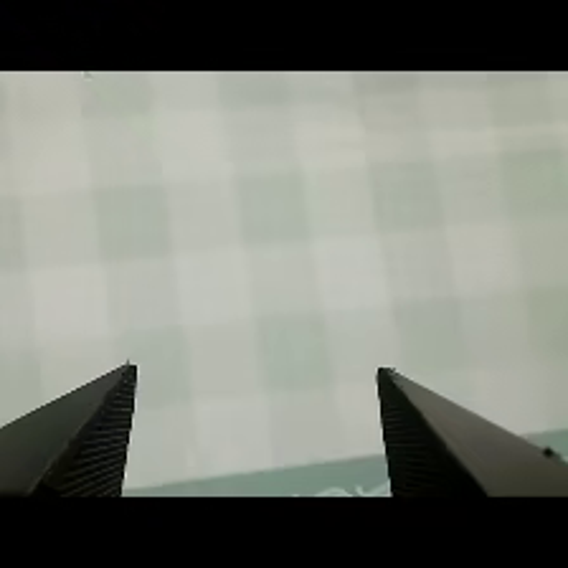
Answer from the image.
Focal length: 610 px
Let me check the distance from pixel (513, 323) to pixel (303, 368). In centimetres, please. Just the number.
12.6

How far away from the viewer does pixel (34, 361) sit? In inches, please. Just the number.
12.8

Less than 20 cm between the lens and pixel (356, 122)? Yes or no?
No.

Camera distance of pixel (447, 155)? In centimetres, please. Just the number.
35.7

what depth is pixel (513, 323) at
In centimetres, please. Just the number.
35.2

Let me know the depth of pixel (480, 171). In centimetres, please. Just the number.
35.8

